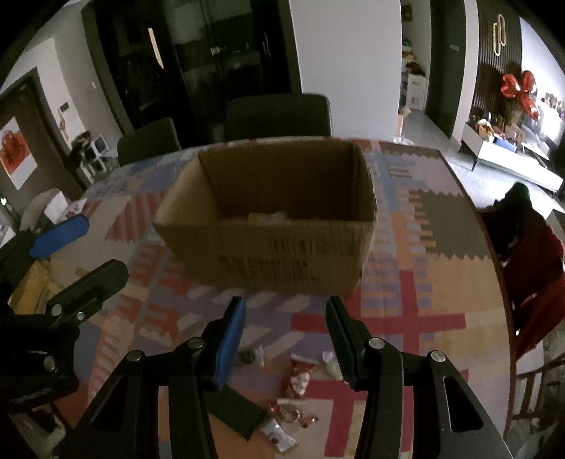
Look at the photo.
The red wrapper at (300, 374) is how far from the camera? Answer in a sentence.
The range from the camera to the red wrapper at (300, 374) is 0.220 metres.

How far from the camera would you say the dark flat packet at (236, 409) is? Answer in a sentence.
The dark flat packet at (236, 409) has a depth from the camera of 0.206 metres.

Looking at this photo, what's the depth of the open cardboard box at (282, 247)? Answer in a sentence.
The camera is separated from the open cardboard box at (282, 247) by 0.204 metres.

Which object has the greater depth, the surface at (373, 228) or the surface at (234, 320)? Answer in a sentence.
Of the surface at (373, 228) and the surface at (234, 320), the one with the larger depth is the surface at (373, 228).

